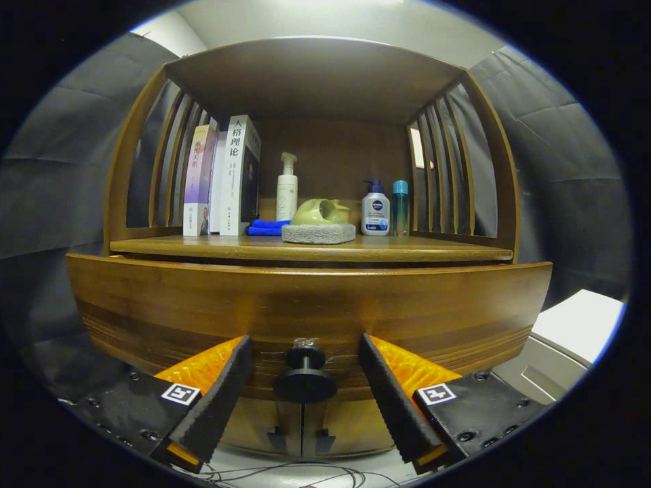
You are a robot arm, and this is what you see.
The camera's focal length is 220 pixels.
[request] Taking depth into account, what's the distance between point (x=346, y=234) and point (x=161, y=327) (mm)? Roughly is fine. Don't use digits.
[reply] two hundred twenty-nine millimetres
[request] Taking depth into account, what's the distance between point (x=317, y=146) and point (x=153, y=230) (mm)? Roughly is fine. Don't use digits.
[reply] four hundred fifty-one millimetres
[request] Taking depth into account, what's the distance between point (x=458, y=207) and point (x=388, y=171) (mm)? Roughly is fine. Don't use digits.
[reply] two hundred fifty-three millimetres
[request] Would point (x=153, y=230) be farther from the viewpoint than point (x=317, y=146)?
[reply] no
